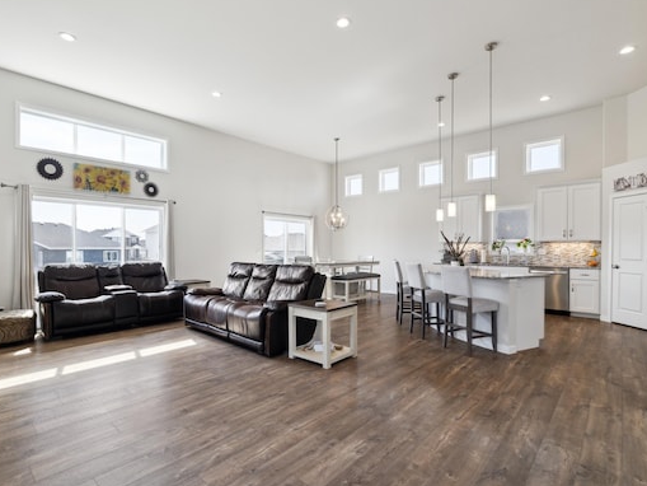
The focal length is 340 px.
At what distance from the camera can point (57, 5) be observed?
3.35 m

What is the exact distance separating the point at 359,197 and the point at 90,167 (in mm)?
6478

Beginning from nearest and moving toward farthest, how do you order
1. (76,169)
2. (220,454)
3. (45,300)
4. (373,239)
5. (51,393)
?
(220,454), (51,393), (45,300), (76,169), (373,239)

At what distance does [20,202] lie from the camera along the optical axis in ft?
15.2

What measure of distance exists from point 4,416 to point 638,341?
683cm

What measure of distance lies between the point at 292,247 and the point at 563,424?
7.53 meters

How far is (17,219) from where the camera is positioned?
182 inches

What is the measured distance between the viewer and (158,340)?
432 cm

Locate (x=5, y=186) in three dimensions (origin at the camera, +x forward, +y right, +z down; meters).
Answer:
(4.59, -4.53, -0.80)

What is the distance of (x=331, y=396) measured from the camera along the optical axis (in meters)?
2.75

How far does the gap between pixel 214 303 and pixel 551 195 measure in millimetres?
6358

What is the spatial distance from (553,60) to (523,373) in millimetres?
4031

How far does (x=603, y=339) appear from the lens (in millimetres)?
4703

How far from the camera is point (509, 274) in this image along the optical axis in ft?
13.9

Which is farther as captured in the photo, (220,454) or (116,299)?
(116,299)

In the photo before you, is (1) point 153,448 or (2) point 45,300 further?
(2) point 45,300

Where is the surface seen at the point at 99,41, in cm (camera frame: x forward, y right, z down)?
(397, -269, -241)

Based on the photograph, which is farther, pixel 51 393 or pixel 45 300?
pixel 45 300

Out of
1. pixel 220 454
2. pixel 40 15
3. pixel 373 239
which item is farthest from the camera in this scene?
pixel 373 239

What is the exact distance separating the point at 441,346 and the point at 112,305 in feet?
15.0

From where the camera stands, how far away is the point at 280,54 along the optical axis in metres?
4.40

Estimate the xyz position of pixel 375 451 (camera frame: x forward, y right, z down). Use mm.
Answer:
(2005, 307, 1249)

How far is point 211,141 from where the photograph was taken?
721 cm
